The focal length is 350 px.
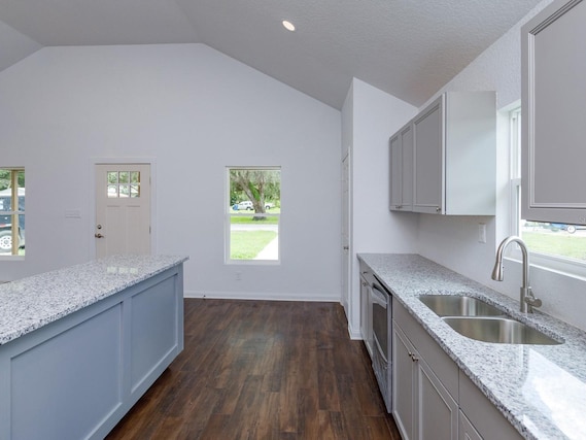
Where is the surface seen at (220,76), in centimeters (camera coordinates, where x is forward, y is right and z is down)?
(511, -105, -209)

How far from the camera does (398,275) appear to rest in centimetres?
251

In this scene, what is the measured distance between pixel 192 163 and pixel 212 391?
343 centimetres

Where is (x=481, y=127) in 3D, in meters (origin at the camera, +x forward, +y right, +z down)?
(2.12, 1.13, -0.56)

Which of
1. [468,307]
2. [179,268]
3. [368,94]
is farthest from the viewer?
[368,94]

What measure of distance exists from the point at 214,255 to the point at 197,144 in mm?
1642

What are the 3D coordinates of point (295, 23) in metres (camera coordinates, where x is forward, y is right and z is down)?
(3.07, 0.02, -1.72)

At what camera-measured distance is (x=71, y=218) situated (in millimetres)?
5302

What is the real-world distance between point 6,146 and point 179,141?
2.72 meters

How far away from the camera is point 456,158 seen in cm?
216

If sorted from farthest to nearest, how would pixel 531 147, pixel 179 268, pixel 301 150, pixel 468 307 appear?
1. pixel 301 150
2. pixel 179 268
3. pixel 468 307
4. pixel 531 147

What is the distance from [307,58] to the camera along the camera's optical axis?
3.73 meters

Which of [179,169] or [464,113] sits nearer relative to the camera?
[464,113]

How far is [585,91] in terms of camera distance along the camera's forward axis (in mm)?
946

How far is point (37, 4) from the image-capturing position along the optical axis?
4.20 m

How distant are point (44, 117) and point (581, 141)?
21.1ft

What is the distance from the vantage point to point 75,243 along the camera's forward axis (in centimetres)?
531

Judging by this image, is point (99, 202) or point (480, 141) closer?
point (480, 141)

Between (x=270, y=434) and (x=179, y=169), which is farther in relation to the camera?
(x=179, y=169)

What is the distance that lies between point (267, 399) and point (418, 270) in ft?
4.85

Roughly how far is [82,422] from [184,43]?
4962 mm

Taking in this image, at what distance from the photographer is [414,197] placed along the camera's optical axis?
277 cm

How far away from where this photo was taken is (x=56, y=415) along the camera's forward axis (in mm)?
1537
